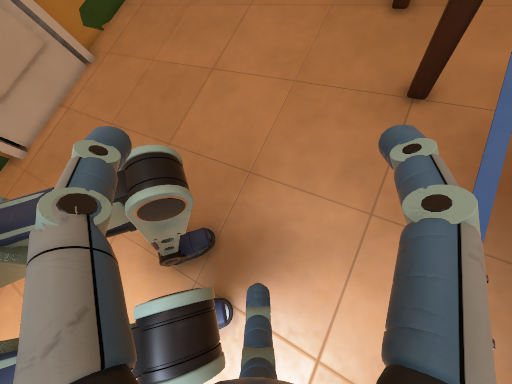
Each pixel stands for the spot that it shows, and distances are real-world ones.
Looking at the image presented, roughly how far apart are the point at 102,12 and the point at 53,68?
45.4 cm

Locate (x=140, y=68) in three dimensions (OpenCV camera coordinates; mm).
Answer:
(-547, -585, 1053)

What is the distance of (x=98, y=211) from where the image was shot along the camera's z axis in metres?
0.068

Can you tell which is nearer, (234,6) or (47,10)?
(234,6)

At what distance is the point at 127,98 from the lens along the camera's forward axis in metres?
1.006

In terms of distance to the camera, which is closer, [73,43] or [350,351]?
[350,351]

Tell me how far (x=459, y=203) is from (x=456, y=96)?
76.1 cm

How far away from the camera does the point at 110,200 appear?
0.079m

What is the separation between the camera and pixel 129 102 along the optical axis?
3.255 feet

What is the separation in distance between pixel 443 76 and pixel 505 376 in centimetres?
69.8

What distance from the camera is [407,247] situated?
0.061 m

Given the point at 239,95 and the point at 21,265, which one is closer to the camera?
the point at 21,265

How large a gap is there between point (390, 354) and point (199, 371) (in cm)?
23.7

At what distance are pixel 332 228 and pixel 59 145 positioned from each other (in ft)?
4.096

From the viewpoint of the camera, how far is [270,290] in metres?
0.569

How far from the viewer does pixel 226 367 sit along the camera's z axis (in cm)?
54.1

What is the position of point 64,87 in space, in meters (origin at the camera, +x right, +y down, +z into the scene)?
(-0.992, -0.541, 1.150)

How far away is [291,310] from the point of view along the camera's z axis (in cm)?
54.1

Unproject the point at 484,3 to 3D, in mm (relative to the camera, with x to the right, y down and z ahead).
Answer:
(676, -558, 657)

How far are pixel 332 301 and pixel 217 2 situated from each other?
4.318ft

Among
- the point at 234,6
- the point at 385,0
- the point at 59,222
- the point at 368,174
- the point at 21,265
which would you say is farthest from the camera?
the point at 234,6

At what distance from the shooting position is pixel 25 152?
3.561ft

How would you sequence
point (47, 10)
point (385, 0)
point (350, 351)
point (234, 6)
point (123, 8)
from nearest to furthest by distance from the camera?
point (350, 351) < point (385, 0) < point (234, 6) < point (47, 10) < point (123, 8)
